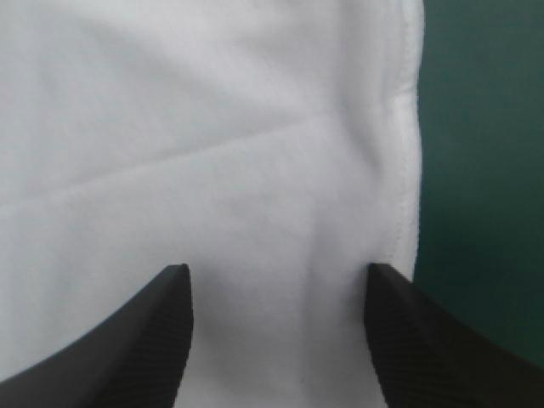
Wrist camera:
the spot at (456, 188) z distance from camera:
5 in
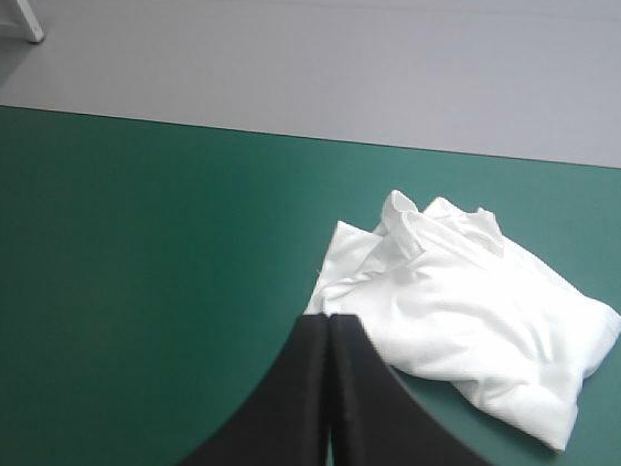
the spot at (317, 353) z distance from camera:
4 in
